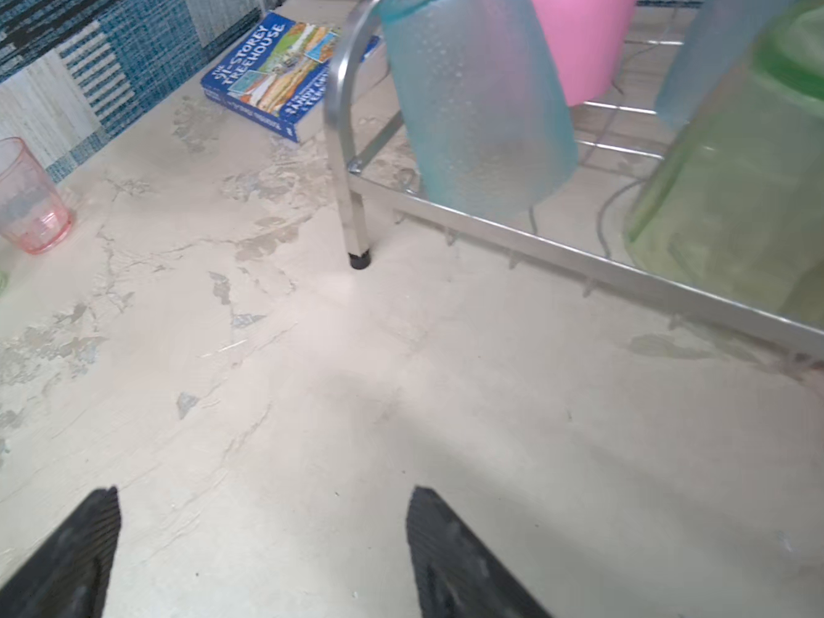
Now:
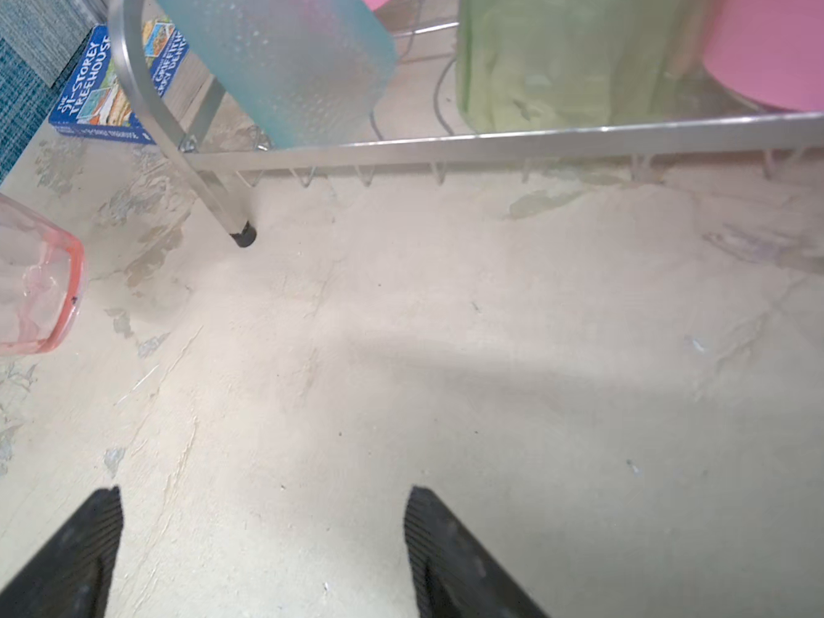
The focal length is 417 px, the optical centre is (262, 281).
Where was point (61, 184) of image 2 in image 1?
[194, 142]
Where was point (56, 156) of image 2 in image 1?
[196, 114]
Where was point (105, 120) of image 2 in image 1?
[255, 102]
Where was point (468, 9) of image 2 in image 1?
[680, 159]
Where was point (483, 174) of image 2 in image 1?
[613, 297]
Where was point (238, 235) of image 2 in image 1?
[355, 256]
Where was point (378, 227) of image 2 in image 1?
[492, 304]
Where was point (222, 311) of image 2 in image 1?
[319, 317]
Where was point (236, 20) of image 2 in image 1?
[456, 86]
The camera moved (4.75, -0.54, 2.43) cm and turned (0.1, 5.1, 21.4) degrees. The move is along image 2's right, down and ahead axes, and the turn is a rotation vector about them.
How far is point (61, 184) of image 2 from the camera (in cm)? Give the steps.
In image 1: (194, 142)
Lens distortion: small, but non-square pixels can throw off triangulation
Depth ≈ 45.7 cm
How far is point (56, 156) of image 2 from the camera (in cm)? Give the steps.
In image 1: (196, 114)
Lens distortion: small, but non-square pixels can throw off triangulation
Depth ≈ 49.5 cm
